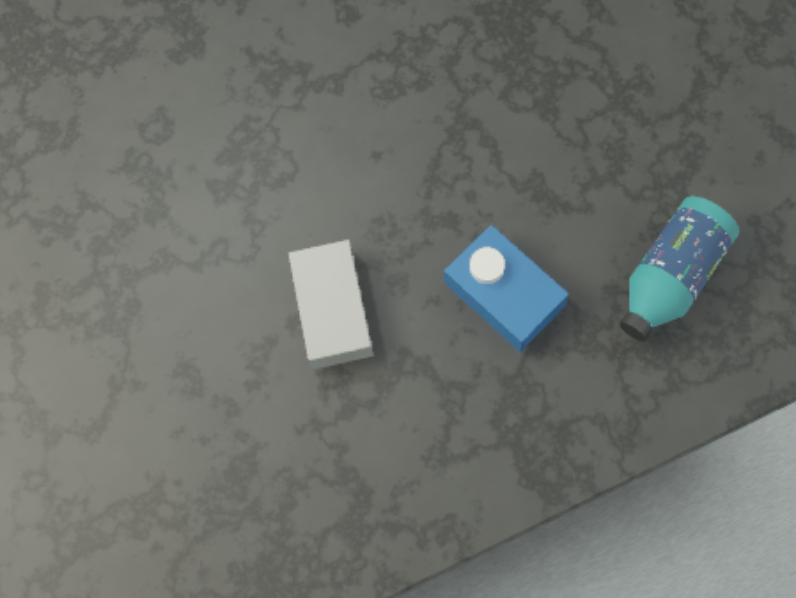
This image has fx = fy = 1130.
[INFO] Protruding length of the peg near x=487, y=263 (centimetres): 1.2
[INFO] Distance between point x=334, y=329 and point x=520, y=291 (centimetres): 18.1
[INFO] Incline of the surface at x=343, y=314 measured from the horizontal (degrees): 0
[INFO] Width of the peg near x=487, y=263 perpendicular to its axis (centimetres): 3.3
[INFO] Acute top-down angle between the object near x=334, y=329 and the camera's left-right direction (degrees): 78
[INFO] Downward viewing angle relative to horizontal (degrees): 72
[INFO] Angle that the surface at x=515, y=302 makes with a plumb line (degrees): 90
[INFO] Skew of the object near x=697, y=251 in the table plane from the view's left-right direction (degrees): 53
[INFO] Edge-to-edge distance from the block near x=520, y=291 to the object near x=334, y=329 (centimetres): 8.3
